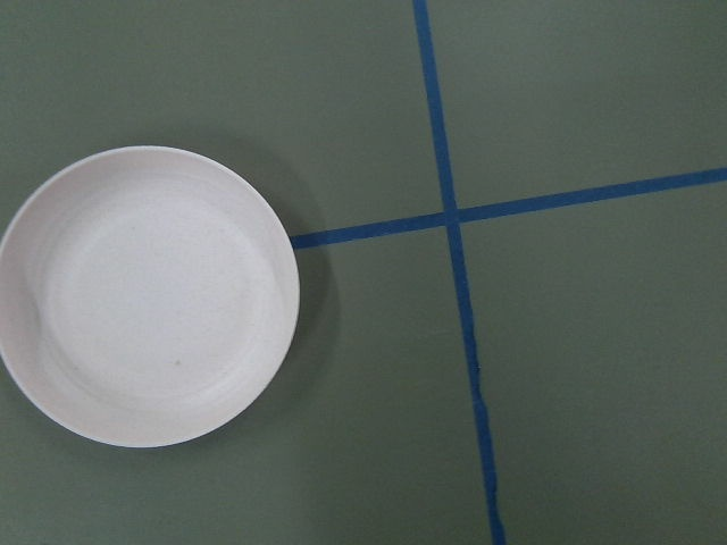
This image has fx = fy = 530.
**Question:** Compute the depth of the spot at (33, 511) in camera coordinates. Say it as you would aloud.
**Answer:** Thirty-eight centimetres

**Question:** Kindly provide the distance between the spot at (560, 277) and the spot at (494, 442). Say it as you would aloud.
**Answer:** Thirteen centimetres

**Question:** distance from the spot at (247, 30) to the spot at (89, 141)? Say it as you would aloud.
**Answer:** Fourteen centimetres

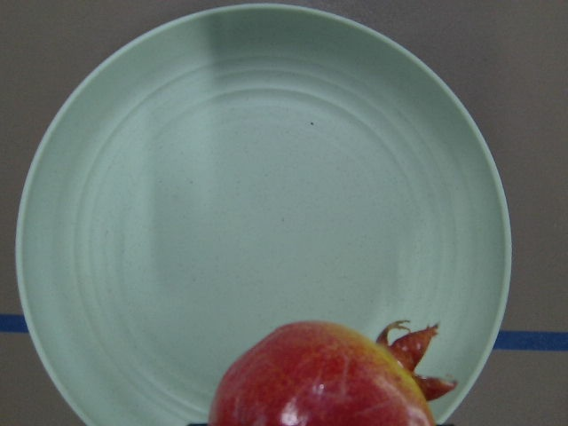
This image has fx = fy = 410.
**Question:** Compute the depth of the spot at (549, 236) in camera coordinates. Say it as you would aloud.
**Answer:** Twenty-one centimetres

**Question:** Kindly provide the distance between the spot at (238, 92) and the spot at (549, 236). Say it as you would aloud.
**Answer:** Eighteen centimetres

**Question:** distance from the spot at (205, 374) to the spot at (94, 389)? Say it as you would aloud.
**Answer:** Five centimetres

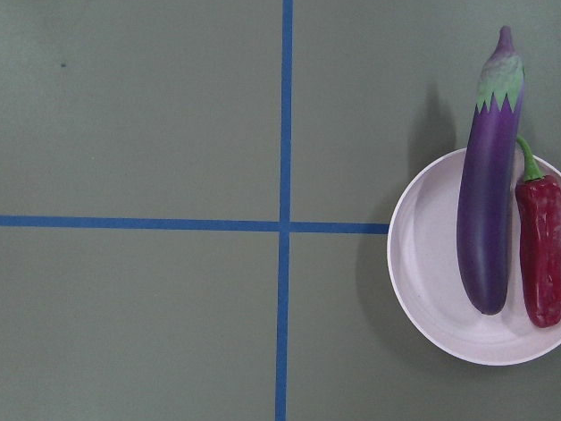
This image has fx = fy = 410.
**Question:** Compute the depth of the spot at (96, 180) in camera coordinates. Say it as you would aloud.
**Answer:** Forty centimetres

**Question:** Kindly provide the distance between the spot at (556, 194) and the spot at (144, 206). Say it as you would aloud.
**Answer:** Thirty-eight centimetres

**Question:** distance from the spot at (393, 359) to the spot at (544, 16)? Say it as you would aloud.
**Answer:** Thirty-nine centimetres

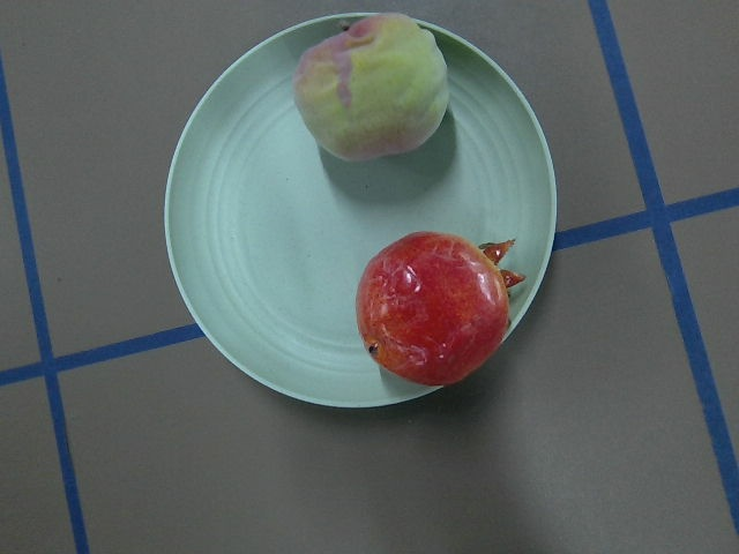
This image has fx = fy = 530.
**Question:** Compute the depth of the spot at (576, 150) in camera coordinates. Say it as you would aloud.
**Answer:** Thirty-one centimetres

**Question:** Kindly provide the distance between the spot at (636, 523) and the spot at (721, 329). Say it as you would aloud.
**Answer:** Twelve centimetres

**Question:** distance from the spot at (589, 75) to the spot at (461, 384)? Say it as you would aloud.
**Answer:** Twenty centimetres

